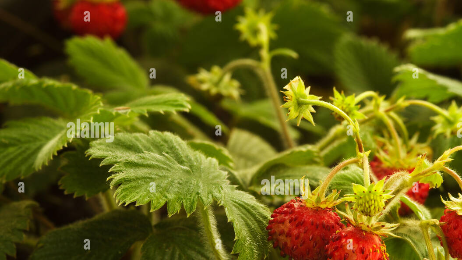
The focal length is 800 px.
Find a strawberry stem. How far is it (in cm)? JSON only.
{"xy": [430, 249], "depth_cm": 15.3}
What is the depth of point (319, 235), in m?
0.157
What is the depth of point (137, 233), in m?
0.192
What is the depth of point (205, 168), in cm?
17.4
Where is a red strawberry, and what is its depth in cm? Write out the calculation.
Location: (303, 231)
Opposite edges: (269, 223), (329, 237)
Span in pixels = √((329 − 269)² + (237 − 223)²) = 62 px
Real span ≈ 1.2 cm
Depth = focal length × real span ÷ span in pixels = 800 × 1.2 ÷ 62 = 15.5 cm
